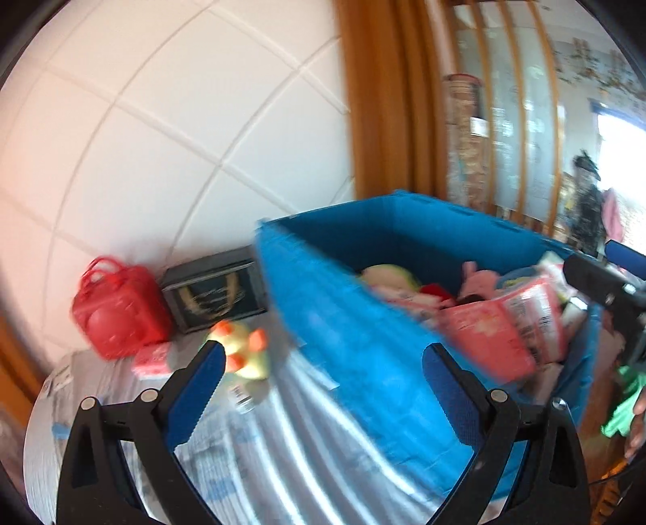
### Does the foil-covered counter at pixel [282, 435] fall at a range of less than 760 millimetres from the camera?
Yes.

### Is the spot at [483, 235] farther from the camera than the spot at [241, 143], or is it the other way around?
The spot at [241, 143].

### If I'm looking through this camera, how far away is the spot at [444, 152]? A rough figure will do.
858 millimetres.

### Give the depth of the spot at [115, 347] relative to the camera. A rough figure will do.
477 millimetres.

